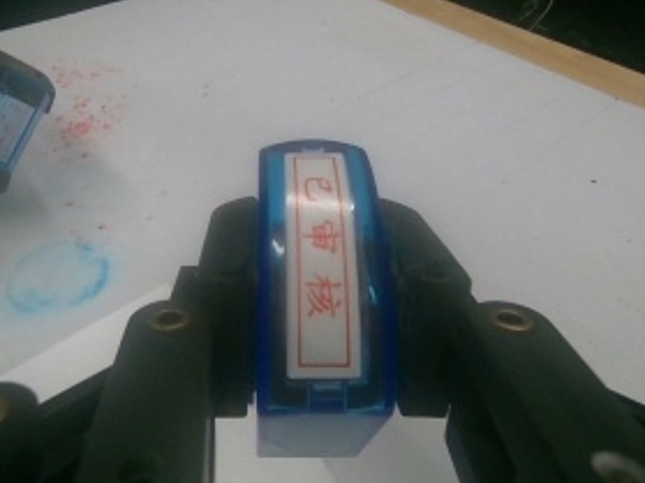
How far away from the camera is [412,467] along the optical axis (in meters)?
0.191

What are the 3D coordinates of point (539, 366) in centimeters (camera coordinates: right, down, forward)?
(2.6, 1.5, 6.4)

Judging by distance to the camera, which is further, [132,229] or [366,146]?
[366,146]

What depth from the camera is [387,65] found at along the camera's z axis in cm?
40.4

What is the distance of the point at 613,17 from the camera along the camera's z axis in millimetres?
1613

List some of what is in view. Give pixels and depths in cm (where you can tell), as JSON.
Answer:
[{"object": "blue smudged ring", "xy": [56, 276]}, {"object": "blue stamp", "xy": [320, 285], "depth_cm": 8.5}]

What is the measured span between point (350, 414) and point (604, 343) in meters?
0.198

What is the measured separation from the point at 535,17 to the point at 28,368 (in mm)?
1886

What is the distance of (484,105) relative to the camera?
0.373 meters

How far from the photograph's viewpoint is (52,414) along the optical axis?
0.061m

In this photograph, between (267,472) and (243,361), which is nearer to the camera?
(243,361)

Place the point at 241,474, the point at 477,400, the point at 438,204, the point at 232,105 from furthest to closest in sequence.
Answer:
the point at 232,105, the point at 438,204, the point at 241,474, the point at 477,400

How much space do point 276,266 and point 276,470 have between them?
4.99 inches

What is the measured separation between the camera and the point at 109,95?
0.348 meters

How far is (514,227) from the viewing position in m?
0.286

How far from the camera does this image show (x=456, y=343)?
7.6 cm

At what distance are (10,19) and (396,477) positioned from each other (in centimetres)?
58.8

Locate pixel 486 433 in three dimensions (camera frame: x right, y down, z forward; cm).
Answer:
(2.0, 2.4, 6.5)
